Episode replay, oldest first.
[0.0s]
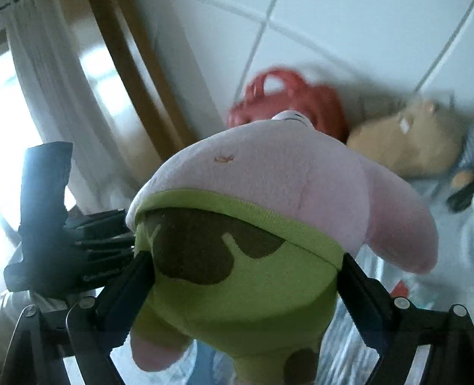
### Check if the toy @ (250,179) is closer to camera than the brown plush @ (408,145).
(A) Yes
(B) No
A

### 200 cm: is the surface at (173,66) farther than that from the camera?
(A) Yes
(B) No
B

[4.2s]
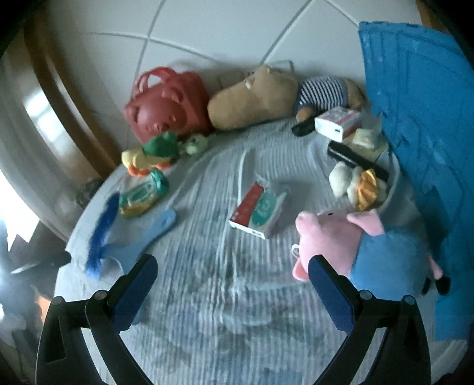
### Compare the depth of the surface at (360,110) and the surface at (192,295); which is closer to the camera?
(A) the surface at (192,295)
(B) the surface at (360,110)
A

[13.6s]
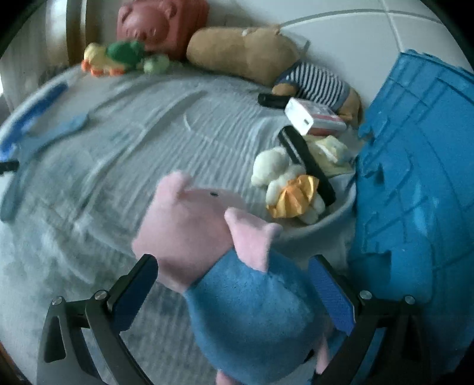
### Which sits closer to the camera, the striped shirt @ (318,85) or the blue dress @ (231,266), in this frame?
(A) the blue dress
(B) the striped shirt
A

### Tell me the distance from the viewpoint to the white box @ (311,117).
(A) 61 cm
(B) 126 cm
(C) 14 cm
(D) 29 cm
D

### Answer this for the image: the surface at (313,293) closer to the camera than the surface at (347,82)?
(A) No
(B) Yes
B

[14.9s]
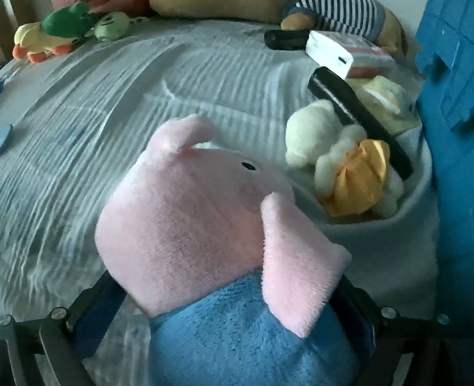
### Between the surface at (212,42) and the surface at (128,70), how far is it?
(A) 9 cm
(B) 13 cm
B

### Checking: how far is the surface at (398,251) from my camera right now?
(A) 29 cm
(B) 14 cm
B

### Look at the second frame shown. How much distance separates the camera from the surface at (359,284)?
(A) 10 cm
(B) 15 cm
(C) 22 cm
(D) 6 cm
B

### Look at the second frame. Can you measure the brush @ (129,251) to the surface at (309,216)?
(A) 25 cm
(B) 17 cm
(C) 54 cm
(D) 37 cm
D

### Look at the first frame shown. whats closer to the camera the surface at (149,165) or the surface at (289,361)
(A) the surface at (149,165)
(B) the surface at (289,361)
B

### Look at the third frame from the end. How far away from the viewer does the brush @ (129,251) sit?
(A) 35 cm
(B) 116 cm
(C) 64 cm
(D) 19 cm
A

